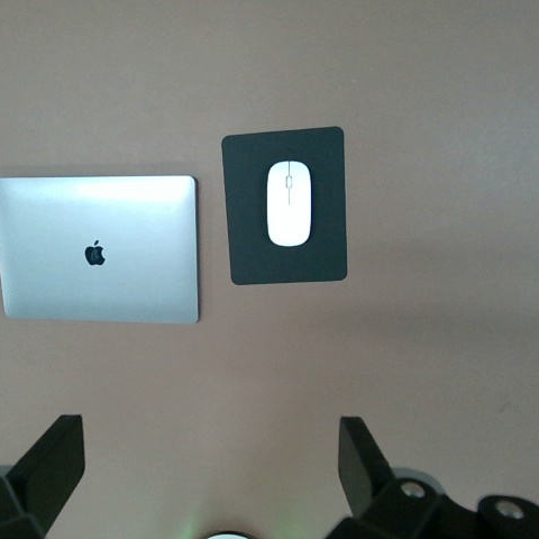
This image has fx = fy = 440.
What's the distance from my viewpoint to the white mouse?
1: 1.145 metres
2: 0.588 metres
=> 2
What's the distance from my viewpoint to the laptop?
1: 0.637 metres
2: 1.456 metres
3: 0.963 metres
4: 0.421 metres
=> 1
What width must the gripper clear to close on the white mouse?
1: 0.026 metres
2: 0.086 metres
3: 0.039 metres
4: 0.058 metres
=> 4
how long is the white mouse
1: 0.212 metres
2: 0.063 metres
3: 0.388 metres
4: 0.115 metres
=> 4
